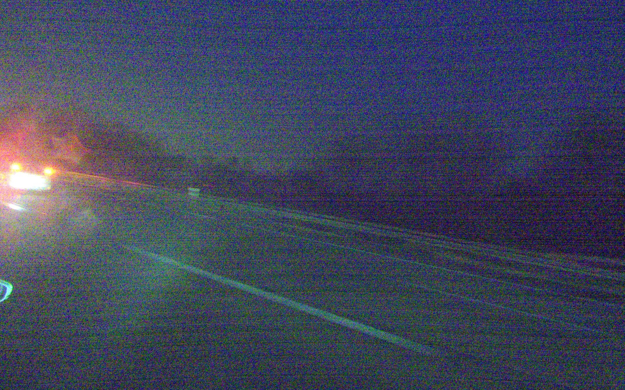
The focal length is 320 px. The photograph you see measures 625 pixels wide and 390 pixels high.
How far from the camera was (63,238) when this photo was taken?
672 centimetres

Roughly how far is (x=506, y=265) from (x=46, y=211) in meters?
16.9

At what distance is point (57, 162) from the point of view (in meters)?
13.4

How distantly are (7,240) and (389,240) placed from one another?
560 inches

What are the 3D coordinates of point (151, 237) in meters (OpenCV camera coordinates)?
(-4.23, 0.84, 8.36)

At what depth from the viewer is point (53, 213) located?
9.79m

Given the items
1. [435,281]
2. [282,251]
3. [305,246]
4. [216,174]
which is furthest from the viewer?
[216,174]

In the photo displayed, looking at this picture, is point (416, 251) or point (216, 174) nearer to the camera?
point (416, 251)

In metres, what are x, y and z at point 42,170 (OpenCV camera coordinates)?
(-11.81, -1.38, 14.00)

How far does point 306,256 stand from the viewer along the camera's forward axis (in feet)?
29.7

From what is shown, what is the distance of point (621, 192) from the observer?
718 inches

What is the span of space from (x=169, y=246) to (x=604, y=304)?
11.3 meters

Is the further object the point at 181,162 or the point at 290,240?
the point at 181,162

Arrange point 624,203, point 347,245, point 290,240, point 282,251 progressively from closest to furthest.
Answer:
point 282,251 < point 290,240 < point 347,245 < point 624,203

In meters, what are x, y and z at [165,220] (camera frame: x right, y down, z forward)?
(-5.58, 0.62, 12.08)

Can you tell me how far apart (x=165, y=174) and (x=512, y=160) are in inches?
1482

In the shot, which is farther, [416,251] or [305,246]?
[416,251]

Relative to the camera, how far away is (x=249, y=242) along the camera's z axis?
987 cm

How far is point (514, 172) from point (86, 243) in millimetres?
24121

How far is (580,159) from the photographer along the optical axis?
21.9 metres

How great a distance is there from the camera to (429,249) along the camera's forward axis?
15165mm

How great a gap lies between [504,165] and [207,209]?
20.4 meters

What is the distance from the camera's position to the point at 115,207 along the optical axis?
14059 millimetres
